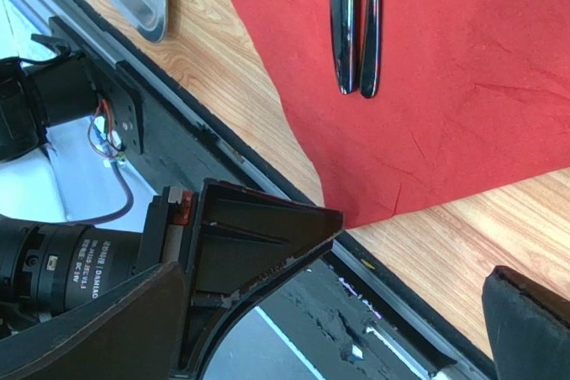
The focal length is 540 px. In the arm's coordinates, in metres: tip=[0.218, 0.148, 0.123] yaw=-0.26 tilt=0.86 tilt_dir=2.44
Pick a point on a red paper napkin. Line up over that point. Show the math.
Red paper napkin: at (509, 102)
Where the gripper would land: (540, 151)
Gap right in the image ~ -0.017 m
Gap up in the image ~ 0.016 m
Image right, in the arm's axes = (cos(yaw), sin(yaw)) = (cos(-0.26), sin(-0.26)) = (0.966, -0.257)
Image up, in the arm's axes = (-sin(yaw), cos(yaw)) = (0.257, 0.966)
Move = gap right * image right + gap up * image up = -0.017 * (0.966, -0.257) + 0.016 * (0.257, 0.966) = (-0.012, 0.020) m
New position = tip + move = (0.218, 0.148) + (-0.012, 0.020) = (0.206, 0.168) m
Length of the move = sqrt((-0.012)**2 + 0.020**2) = 0.023 m
Already lined up (within 0.02 m)? 0.023 >= 0.02, so no
